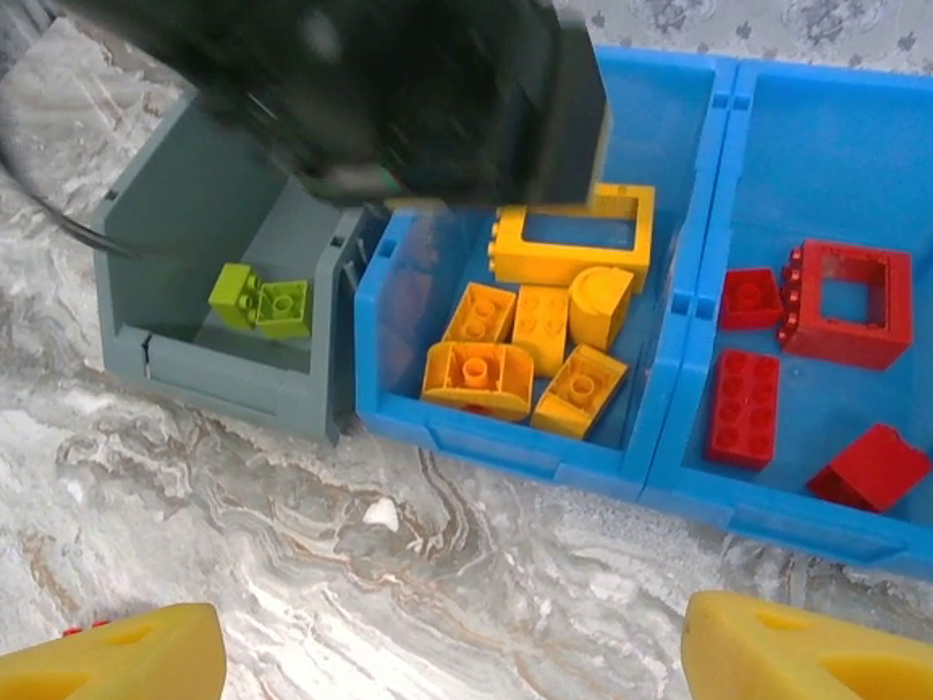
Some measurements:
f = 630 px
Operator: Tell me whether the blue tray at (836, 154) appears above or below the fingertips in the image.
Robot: above
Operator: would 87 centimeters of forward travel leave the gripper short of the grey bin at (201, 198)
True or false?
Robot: false
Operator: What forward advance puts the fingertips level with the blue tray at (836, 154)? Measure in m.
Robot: 0.311 meters
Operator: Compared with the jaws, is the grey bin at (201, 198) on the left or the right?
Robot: left
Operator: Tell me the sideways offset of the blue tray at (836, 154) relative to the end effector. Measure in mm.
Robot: 224 millimeters right
